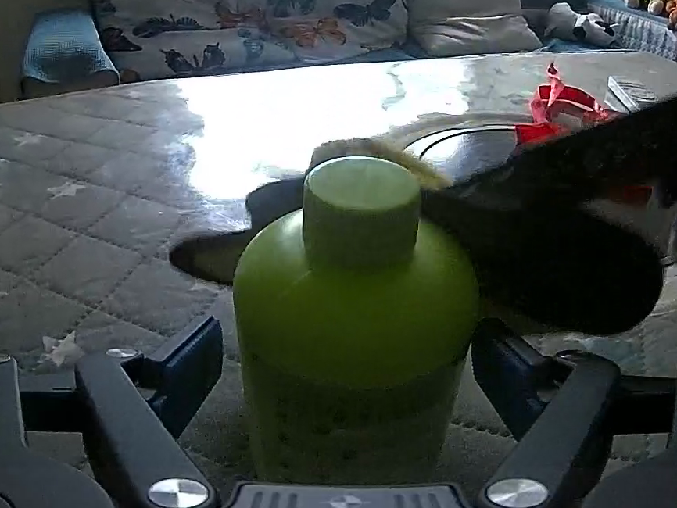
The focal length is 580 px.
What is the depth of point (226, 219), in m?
0.338
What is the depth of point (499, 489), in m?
0.063
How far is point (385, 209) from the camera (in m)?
0.117
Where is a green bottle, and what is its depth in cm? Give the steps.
Pixel: (356, 300)
Opposite edges: (237, 320), (477, 320)
Size in pixels = 477 - 237 = 240 px
Actual size ~ 5.4 cm
Depth = focal length * actual size / size in pixels = 580 * 5.4 / 240 = 13.1 cm
